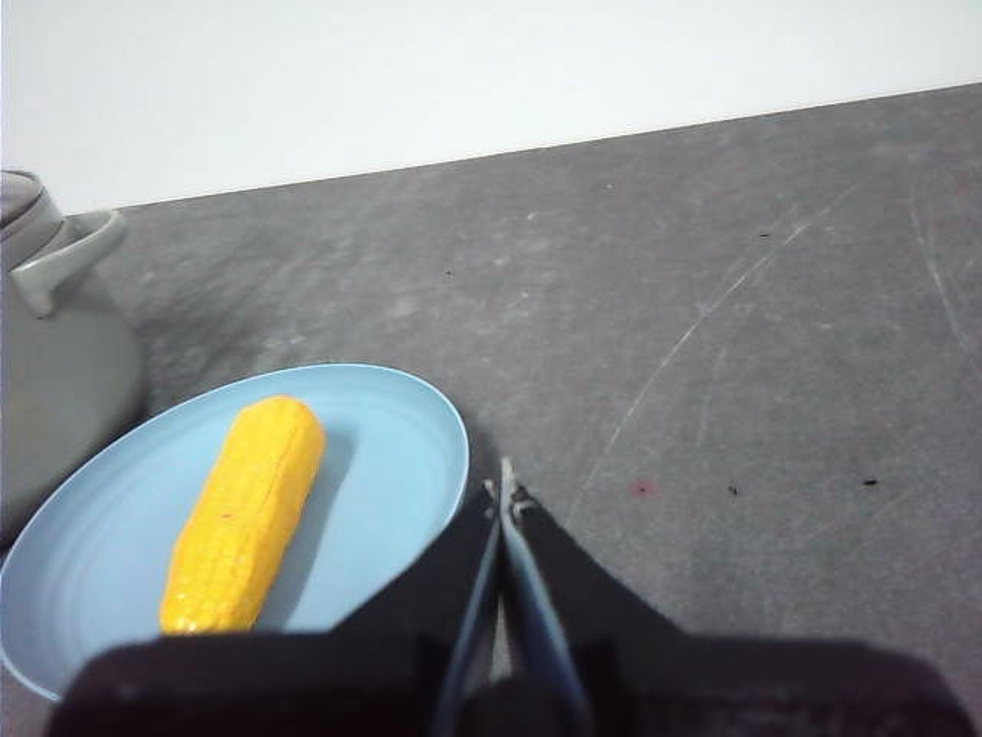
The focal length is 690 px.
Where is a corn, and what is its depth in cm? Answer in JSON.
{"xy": [237, 533], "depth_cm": 26.3}
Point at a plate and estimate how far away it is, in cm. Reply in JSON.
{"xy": [83, 576], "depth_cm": 30.0}
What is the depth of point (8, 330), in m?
0.308
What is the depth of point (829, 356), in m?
0.350
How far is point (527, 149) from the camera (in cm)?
74.5
